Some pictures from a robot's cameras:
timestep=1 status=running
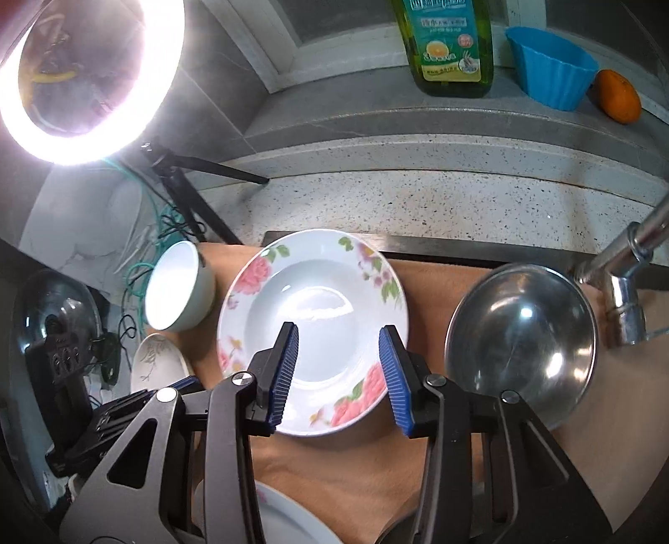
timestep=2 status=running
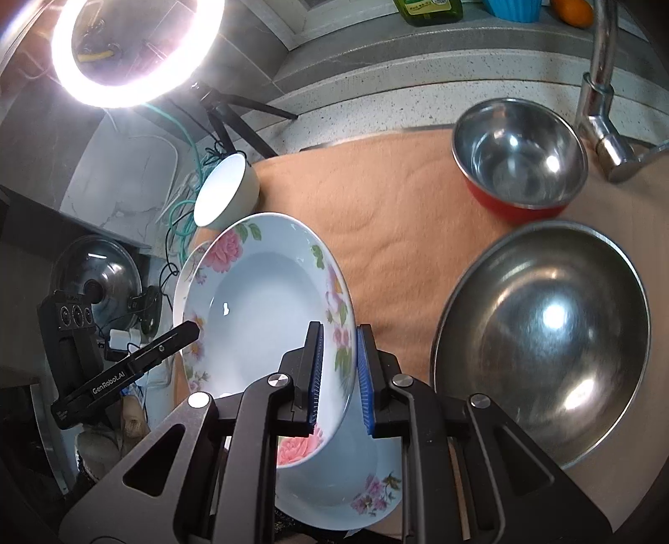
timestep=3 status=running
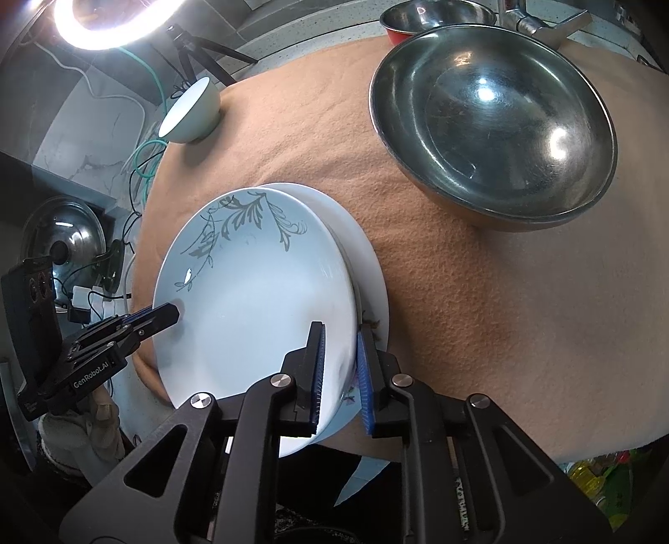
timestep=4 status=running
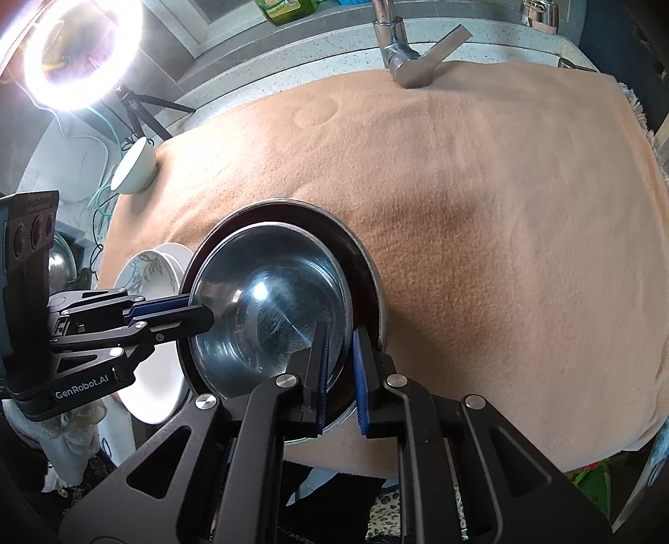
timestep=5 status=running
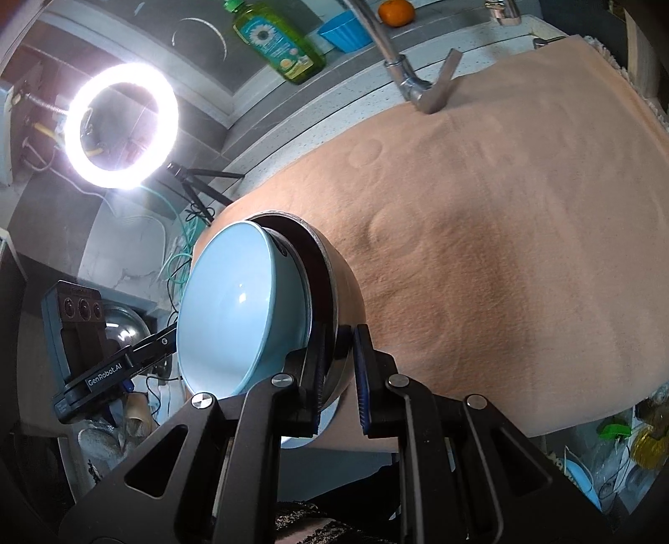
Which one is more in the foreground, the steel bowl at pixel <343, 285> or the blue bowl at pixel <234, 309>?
the steel bowl

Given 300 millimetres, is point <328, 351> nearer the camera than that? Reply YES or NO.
YES

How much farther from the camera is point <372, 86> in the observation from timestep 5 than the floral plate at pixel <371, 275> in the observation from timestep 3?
240 millimetres

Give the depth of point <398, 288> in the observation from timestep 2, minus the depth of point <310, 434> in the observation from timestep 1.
48 millimetres

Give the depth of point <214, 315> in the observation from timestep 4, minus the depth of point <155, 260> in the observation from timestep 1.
-239 millimetres

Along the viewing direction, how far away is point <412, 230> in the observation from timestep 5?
246 millimetres

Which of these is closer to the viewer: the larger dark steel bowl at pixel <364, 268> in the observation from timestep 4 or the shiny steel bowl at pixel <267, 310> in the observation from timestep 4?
the larger dark steel bowl

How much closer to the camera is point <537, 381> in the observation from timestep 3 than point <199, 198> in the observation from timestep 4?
161 millimetres

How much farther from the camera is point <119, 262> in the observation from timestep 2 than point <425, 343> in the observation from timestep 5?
308 millimetres

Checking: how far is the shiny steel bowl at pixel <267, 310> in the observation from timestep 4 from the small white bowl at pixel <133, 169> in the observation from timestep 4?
340 millimetres

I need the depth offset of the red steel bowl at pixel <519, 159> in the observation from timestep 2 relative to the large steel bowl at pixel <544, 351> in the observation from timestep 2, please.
43 millimetres

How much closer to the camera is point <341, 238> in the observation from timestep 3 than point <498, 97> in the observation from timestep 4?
32 millimetres

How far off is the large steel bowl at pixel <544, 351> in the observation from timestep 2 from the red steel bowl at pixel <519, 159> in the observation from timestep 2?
147 millimetres

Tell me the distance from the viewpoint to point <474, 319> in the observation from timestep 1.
143 millimetres

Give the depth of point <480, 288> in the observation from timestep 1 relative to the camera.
138 millimetres

